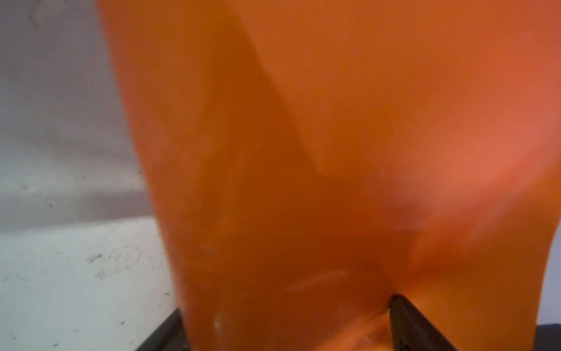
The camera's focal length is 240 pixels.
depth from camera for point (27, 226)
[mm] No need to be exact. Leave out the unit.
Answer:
93
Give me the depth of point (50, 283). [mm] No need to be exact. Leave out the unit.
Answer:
107
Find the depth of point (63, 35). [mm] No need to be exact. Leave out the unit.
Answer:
74
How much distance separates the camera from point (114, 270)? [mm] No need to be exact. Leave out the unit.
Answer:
117
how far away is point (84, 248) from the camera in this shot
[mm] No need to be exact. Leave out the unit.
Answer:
106
